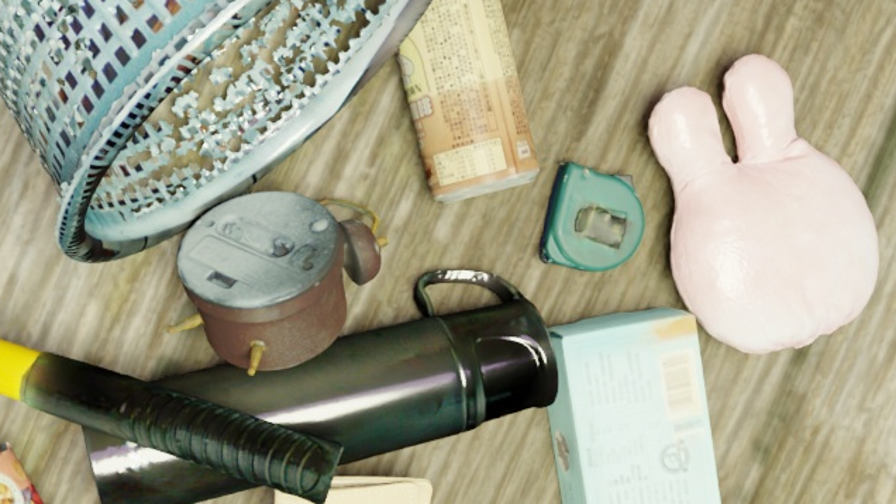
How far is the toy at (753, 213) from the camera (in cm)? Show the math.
Edges: (685, 87), (808, 345)
True size ≈ 15.6 cm
Size in pixels = √((808 − 685)² + (345 − 87)²) = 286 px
Focal length ≈ 1290 px
Depth = focal length × true size / size in pixels = 1290 × 15.6 / 286 = 70.4 cm
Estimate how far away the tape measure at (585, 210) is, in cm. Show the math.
Edges: (605, 172), (582, 270)
True size ≈ 5.5 cm
Size in pixels = √((605 − 582)² + (270 − 172)²) = 101 px
Depth = focal length × true size / size in pixels = 1290 × 5.5 / 101 = 70.2 cm
